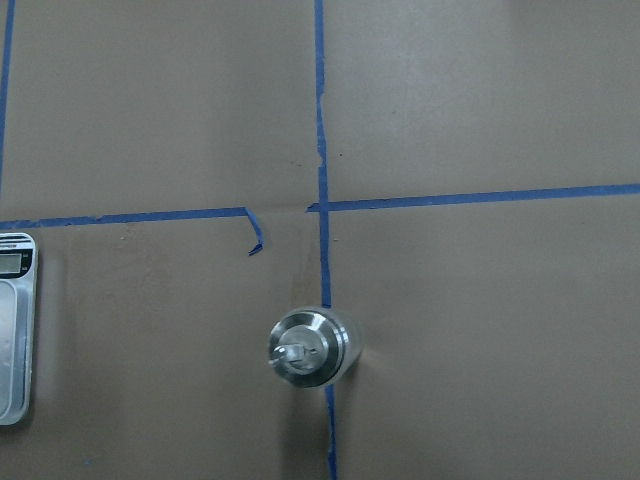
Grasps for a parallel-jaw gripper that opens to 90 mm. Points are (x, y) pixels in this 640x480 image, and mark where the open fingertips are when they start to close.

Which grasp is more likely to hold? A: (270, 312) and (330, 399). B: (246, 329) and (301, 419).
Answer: A

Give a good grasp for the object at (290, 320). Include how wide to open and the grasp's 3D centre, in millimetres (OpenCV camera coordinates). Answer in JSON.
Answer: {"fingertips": [[281, 304], [340, 392]], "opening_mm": 88, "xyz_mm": [-8, 92, 390]}

